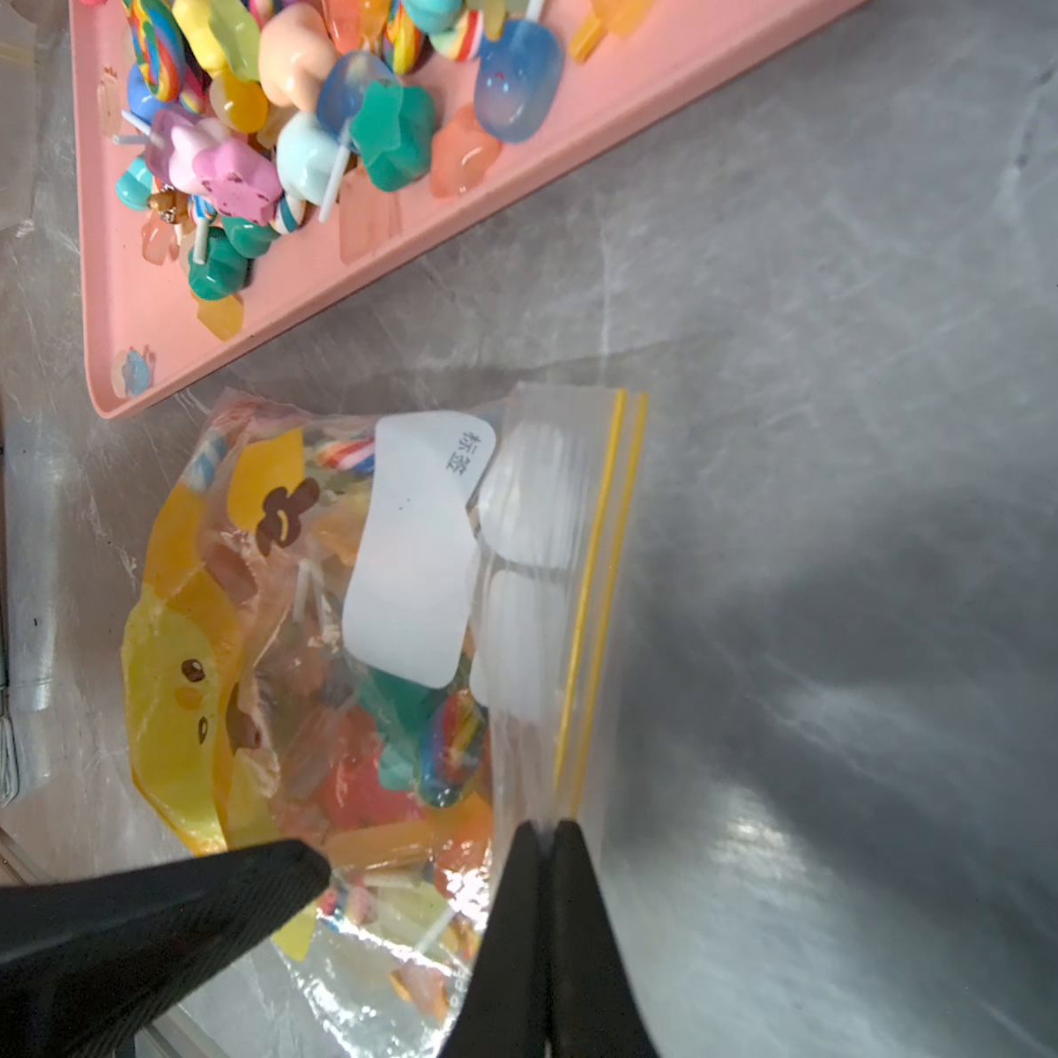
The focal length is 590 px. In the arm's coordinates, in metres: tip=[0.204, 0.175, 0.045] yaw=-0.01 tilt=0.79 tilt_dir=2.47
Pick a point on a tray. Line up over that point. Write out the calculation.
Tray: at (693, 46)
Where the gripper would land: (660, 777)
Offset right in the image ≈ 0.009 m
Offset up in the image ≈ 0.134 m
Image right, in the arm's axes = (cos(yaw), sin(yaw)) = (cos(-0.01), sin(-0.01)) = (1.000, -0.010)
Image up, in the arm's axes = (-sin(yaw), cos(yaw)) = (0.010, 1.000)
Move = offset right * image right + offset up * image up = 0.009 * (1.000, -0.010) + 0.134 * (0.010, 1.000) = (0.010, 0.134) m
Goal = tip + move = (0.204, 0.175) + (0.010, 0.134) = (0.214, 0.309) m
Length of the move = sqrt(0.010^2 + 0.134^2) = 0.134 m
Lined up to begin with (within 0.02 m)? 0.134 >= 0.02, so no
